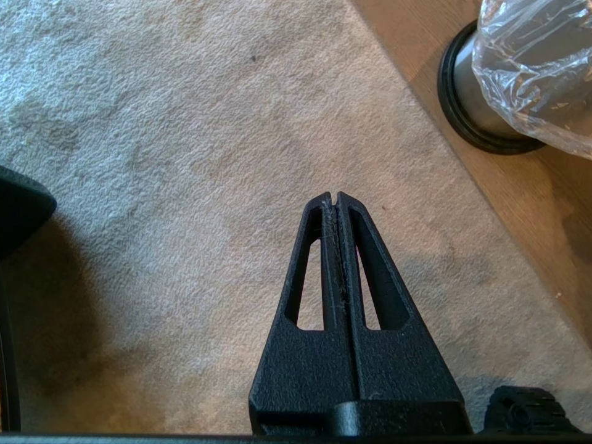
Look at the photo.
Between point (x=144, y=190) and point (x=284, y=226), what's the distance (centimetres)? Around 23.1cm.
How far would I have to move to get from point (x=519, y=92) to point (x=180, y=383) in a straight line (centimetres)? Around 60.6cm.
Tell me the distance between the camera and point (x=180, y=383). [centimetres] Around 63.6cm.
Which has the lower depth value, point (x=519, y=92) or point (x=284, y=226)? Point (x=519, y=92).
i need the depth for point (x=144, y=190)
[centimetres] Around 64.9cm.
What is the depth value of point (x=226, y=27) (centimetres)? Around 66.3cm.
Point (x=232, y=307) is how far from point (x=226, y=27) (centimetres)? Around 45.3cm.
From this vantage point, how far off is point (x=472, y=134) (centimetres)? Around 64.3cm.
